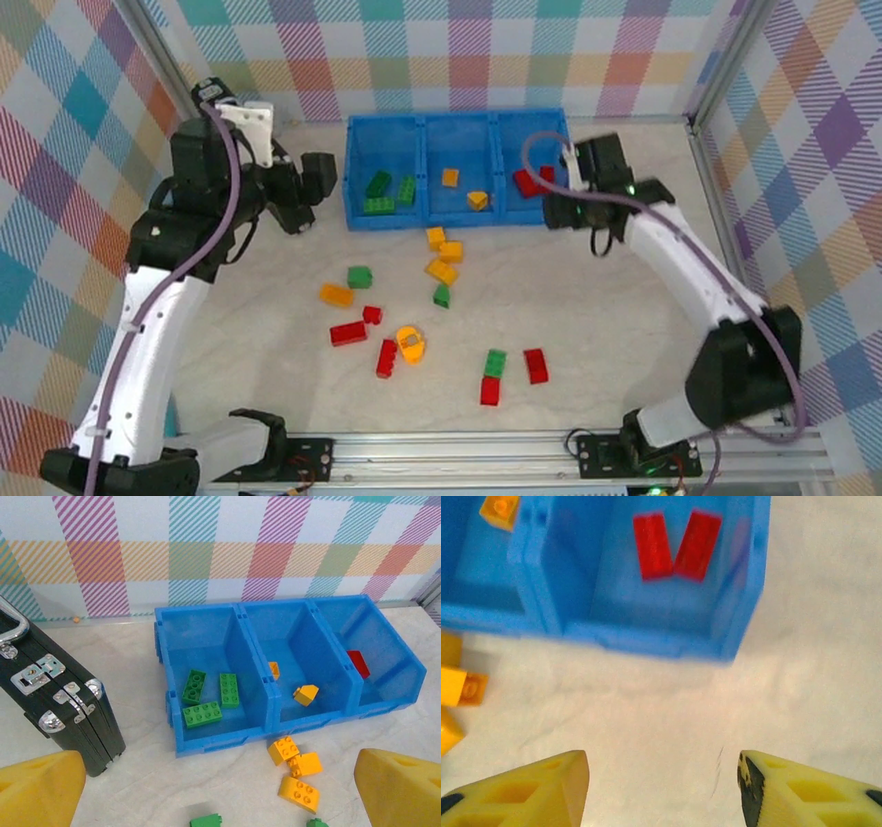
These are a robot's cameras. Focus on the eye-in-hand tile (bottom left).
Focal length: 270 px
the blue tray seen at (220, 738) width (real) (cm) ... 24.7
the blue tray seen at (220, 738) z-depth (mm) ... 411
